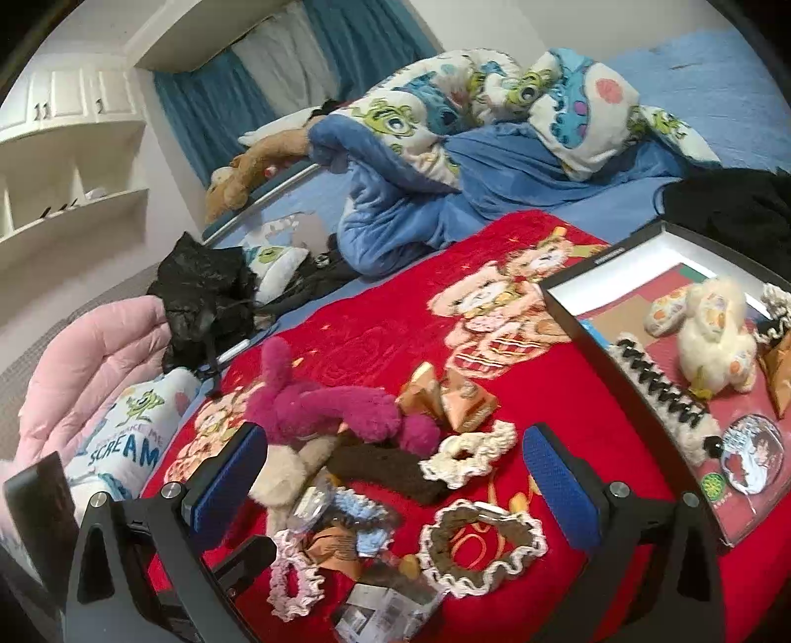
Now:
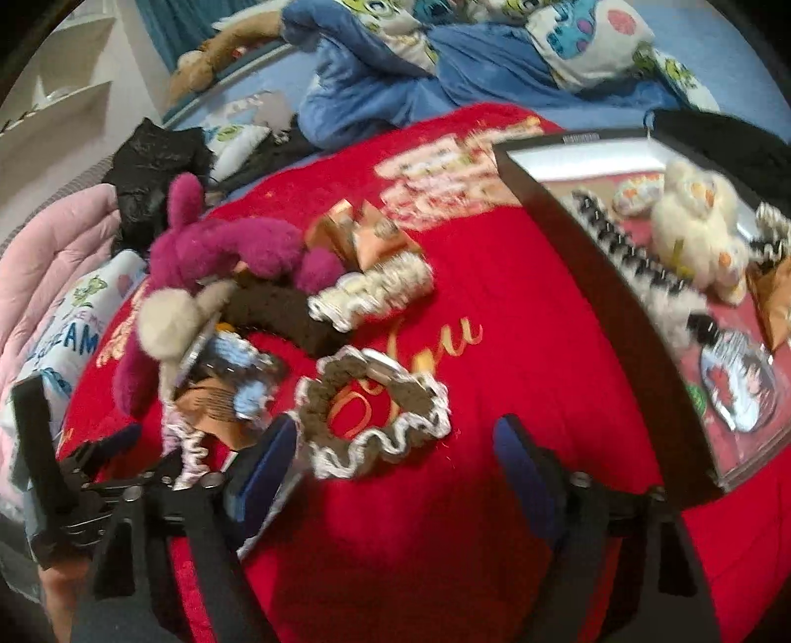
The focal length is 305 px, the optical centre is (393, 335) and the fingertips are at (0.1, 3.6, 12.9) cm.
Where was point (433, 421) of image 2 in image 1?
[535, 547]
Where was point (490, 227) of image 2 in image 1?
[549, 370]
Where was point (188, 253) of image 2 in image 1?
[289, 415]
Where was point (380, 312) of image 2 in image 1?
[485, 472]
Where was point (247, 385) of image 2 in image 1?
[371, 532]
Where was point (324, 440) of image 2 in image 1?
[456, 572]
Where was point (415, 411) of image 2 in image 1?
[525, 544]
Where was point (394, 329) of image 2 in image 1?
[491, 478]
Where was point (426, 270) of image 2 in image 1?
[513, 432]
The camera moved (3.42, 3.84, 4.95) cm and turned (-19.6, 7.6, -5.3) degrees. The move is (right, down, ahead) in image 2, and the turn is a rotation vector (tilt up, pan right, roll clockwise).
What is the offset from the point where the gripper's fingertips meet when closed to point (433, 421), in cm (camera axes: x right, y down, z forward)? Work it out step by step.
Same point in image 1: (535, 547)
Lens distortion: too large to triangulate
Estimated depth ≈ 11.5 cm
Right of the camera ≈ 1.5 cm
Down from the camera ≈ 3.4 cm
From the fingertips = (right, down, depth) − fingertips = (1.5, 3.4, 11.5) − (0.1, 3.6, 12.9) = (1.4, -0.2, -1.4) cm
Is that point where the fingertips would close? yes
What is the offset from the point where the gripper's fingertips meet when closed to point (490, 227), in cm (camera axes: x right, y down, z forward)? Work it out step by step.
Same point in image 1: (549, 370)
Lens distortion: too large to triangulate
Estimated depth ≈ 21.8 cm
Right of the camera ≈ 7.5 cm
Down from the camera ≈ -8.4 cm
From the fingertips = (right, down, depth) − fingertips = (7.5, -8.4, 21.8) − (0.1, 3.6, 12.9) = (7.4, -12.0, 8.9) cm
Is that point where the fingertips would close? no
